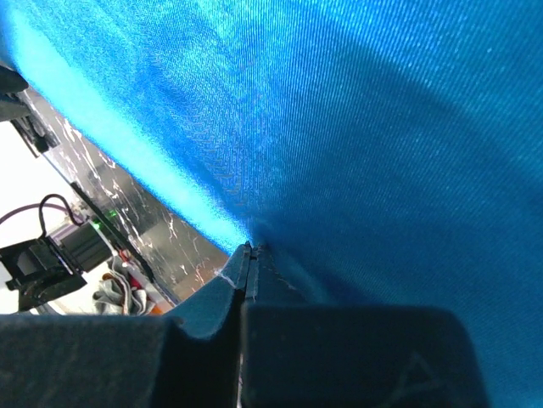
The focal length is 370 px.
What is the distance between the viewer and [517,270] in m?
0.071

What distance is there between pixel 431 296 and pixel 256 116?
0.067m

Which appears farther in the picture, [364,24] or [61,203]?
[61,203]

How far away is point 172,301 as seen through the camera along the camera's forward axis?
1.623ft

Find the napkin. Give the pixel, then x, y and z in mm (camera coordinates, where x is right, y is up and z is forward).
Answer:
[419,127], at (28, 14, 68)

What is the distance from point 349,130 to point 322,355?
6.0 cm

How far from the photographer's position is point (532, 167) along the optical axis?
5.8cm

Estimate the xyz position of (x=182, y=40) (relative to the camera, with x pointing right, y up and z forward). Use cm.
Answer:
(-2.5, 4.7, 10.6)

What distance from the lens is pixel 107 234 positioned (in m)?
0.531

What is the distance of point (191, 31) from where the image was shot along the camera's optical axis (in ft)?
0.330

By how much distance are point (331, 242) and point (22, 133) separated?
0.662m

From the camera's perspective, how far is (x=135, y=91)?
15.3 centimetres

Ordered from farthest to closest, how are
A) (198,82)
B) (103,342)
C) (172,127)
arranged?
(172,127) → (198,82) → (103,342)

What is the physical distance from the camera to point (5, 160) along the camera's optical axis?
0.661 metres

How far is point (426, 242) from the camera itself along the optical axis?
3.31 inches

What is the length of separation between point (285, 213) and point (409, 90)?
0.065 m

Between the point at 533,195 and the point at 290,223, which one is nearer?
the point at 533,195

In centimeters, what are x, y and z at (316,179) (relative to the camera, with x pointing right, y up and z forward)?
(1.2, 0.7, 10.0)
